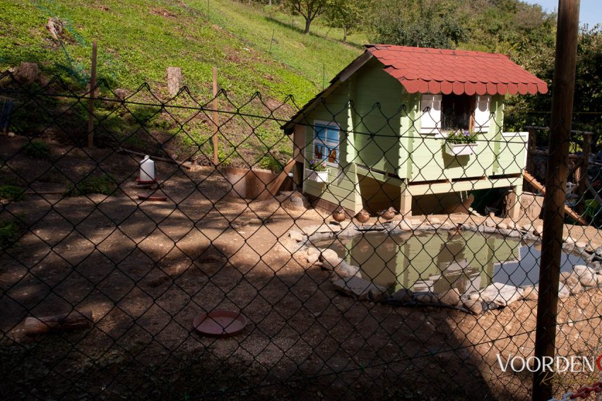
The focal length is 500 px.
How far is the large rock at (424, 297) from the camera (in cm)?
525.0
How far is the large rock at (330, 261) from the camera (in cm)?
669.5
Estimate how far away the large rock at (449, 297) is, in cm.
527.3
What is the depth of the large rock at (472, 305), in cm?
509.0
